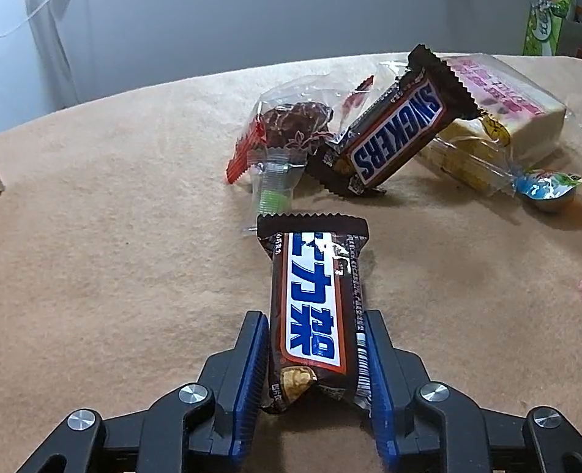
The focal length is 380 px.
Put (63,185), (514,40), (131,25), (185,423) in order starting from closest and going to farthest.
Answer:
(185,423) → (63,185) → (131,25) → (514,40)

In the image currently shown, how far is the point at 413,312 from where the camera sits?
0.424 feet

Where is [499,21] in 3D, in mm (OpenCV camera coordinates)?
(500, -522, 706)

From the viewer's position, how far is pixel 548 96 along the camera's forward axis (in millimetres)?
191

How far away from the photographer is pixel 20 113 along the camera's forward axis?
49.1 cm

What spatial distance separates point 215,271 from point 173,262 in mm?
21

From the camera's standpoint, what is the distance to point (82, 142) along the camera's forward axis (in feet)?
0.81

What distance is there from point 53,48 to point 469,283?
780 millimetres

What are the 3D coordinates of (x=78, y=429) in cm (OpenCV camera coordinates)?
(-4.6, 4.2, 6.5)

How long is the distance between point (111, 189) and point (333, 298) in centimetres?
15.4

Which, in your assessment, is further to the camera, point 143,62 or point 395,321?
point 143,62

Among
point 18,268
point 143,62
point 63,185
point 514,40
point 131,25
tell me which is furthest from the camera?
point 514,40

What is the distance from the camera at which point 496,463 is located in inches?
2.46

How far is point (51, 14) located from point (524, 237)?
0.80 metres

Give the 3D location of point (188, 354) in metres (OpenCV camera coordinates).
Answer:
(-0.036, 0.041, 0.125)

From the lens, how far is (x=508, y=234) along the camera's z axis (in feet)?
0.50

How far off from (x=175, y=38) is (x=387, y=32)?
0.43m

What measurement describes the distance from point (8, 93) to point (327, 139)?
577mm

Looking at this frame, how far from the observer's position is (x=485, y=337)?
0.12 m

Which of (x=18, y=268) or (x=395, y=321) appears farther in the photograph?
(x=18, y=268)

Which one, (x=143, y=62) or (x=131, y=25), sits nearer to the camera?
(x=131, y=25)

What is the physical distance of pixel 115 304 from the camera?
142 millimetres

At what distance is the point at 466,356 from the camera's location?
0.11m
